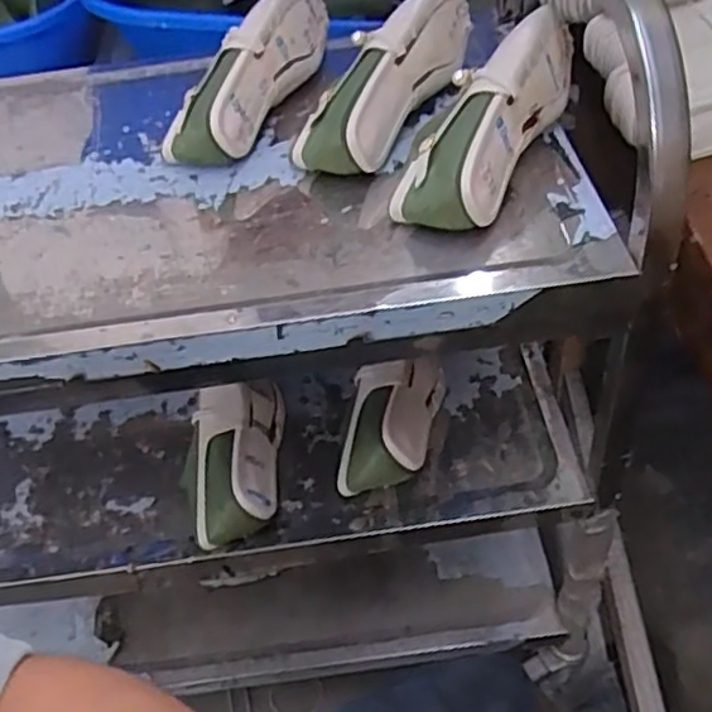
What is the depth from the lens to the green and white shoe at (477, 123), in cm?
59.6
